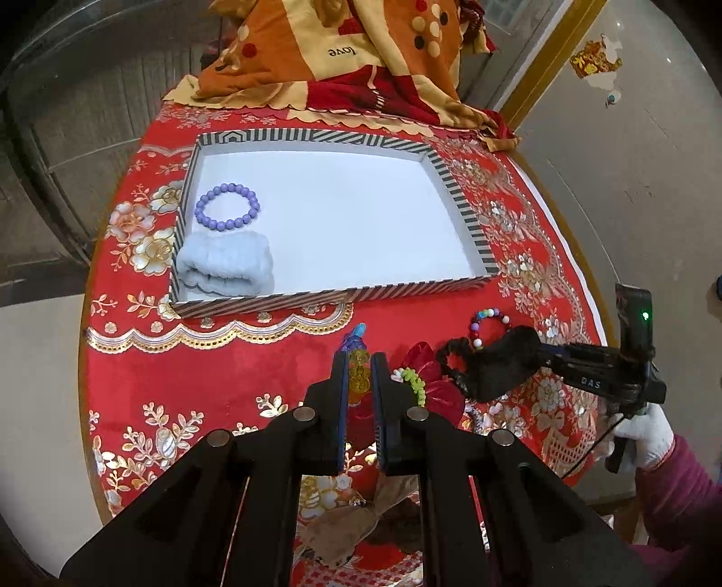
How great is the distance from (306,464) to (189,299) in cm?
20.3

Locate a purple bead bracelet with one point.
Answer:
[228,207]

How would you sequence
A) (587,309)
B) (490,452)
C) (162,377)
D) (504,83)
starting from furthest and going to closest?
(504,83), (587,309), (162,377), (490,452)

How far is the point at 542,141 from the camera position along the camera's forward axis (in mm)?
675

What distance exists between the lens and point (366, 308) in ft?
0.871

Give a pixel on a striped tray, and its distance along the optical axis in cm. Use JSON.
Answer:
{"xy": [316, 136], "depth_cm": 31.7}

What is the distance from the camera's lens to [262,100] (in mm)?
358

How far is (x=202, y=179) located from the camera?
0.273 metres

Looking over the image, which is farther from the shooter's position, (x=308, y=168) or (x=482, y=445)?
(x=308, y=168)

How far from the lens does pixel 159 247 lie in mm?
228

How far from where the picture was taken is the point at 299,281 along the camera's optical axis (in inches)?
10.03

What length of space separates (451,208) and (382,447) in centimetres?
34.6

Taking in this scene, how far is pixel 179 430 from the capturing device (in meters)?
0.171

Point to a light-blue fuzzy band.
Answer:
(226, 264)

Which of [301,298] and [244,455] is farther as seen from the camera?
[301,298]

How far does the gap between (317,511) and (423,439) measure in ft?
0.583

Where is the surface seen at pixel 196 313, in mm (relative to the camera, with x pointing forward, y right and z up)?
(202, -132, -15)

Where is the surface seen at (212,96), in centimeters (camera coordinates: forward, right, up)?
(34.1, -25.0, 34.3)

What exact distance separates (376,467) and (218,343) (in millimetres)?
170

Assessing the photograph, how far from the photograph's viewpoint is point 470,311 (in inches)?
11.89
